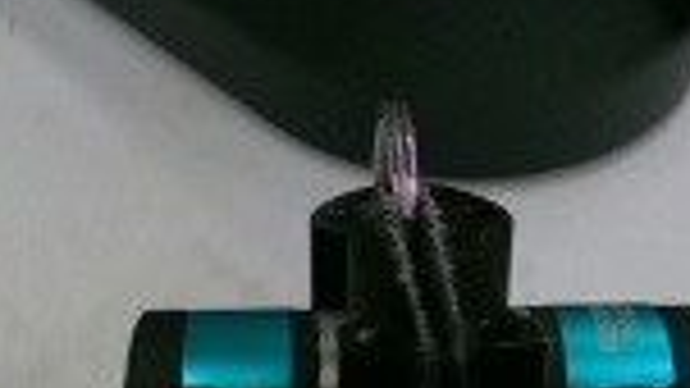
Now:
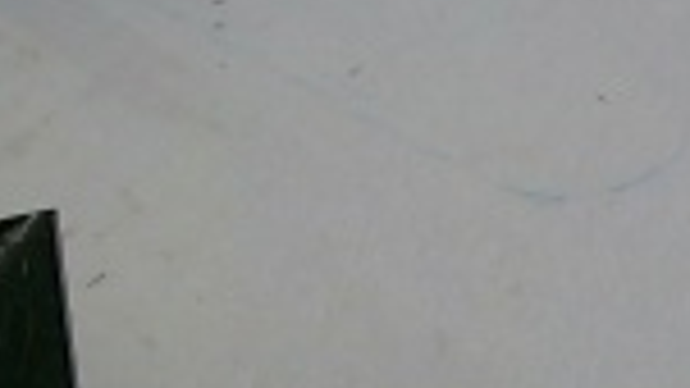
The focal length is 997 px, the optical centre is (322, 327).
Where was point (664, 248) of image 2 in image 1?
out of view
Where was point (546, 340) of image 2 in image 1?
out of view
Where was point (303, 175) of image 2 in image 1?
out of view
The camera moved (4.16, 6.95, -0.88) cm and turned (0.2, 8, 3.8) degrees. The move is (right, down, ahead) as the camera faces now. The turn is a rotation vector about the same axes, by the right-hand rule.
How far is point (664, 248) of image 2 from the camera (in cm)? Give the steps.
Same point in image 1: out of view, so can't triangulate
Depth ~ 21.2 cm
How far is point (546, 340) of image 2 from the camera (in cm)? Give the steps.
Same point in image 1: out of view, so can't triangulate
Depth ~ 19.6 cm
